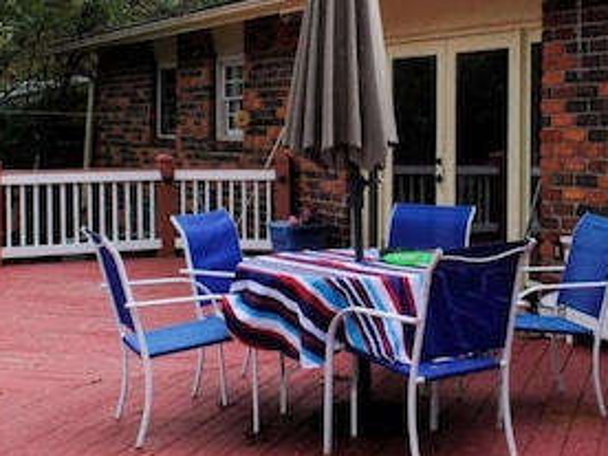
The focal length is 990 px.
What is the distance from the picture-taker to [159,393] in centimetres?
478

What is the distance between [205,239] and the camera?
4891mm

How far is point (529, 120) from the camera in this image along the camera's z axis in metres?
6.70

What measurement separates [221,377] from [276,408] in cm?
28

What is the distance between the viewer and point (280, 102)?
30.8 ft

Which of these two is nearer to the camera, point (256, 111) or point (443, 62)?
point (443, 62)

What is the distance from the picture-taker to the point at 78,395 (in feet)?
15.6

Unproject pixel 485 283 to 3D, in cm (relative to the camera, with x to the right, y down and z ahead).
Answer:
(66, 20, 363)

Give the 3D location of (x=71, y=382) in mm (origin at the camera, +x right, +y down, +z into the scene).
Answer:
(-1132, 747, 4988)

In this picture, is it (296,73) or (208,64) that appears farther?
(208,64)

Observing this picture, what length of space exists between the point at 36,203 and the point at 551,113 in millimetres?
4897

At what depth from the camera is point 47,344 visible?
582cm

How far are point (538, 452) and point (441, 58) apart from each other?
419 centimetres

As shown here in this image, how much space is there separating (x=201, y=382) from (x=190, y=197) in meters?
4.75

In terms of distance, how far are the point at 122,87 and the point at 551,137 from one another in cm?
751

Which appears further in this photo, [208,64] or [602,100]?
[208,64]

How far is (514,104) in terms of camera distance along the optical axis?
6792 mm

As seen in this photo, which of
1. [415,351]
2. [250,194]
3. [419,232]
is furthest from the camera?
[250,194]

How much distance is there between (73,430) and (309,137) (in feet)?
5.09

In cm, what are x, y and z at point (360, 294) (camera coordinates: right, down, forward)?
(21, 25, 376)

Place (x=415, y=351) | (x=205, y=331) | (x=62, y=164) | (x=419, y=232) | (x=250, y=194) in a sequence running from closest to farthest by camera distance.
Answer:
1. (x=415, y=351)
2. (x=205, y=331)
3. (x=419, y=232)
4. (x=250, y=194)
5. (x=62, y=164)

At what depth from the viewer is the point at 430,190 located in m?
7.67

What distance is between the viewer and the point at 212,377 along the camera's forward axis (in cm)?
505
